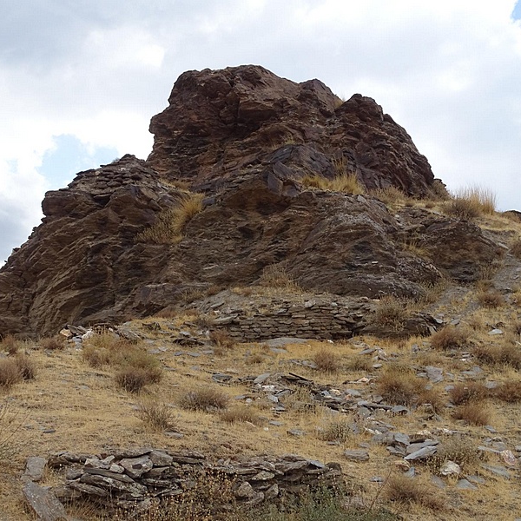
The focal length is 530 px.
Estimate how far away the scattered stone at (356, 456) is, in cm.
692.2
